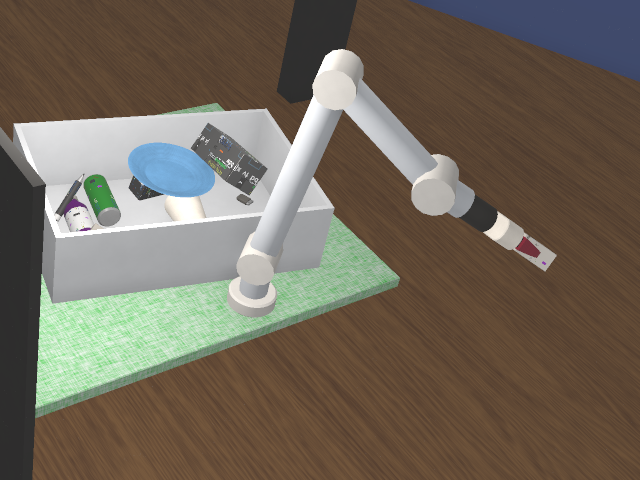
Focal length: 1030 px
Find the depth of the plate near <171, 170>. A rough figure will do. Roughly 2.3 m.
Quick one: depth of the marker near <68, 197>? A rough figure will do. Roughly 2.3 m.
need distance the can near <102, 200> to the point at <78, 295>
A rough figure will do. Roughly 0.3 m.
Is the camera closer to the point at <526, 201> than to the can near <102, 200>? No.
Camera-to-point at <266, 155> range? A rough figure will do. Roughly 2.5 m.
